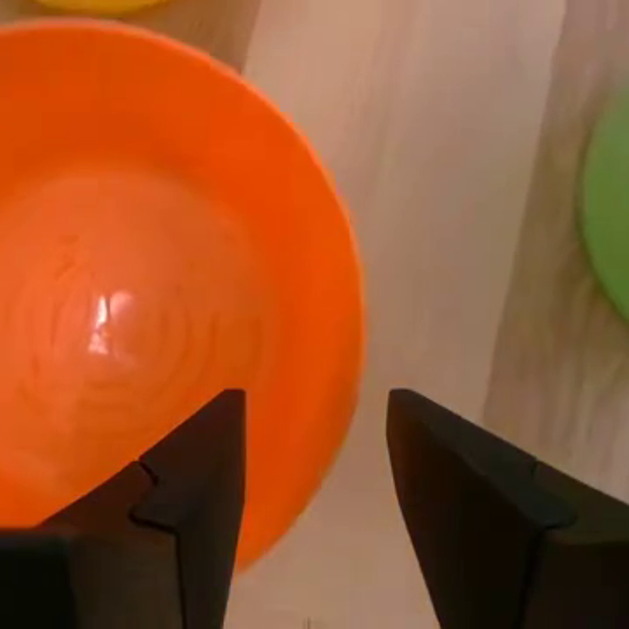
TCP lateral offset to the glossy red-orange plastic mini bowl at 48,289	6.6 cm to the left
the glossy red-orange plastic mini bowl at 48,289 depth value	14.3 cm
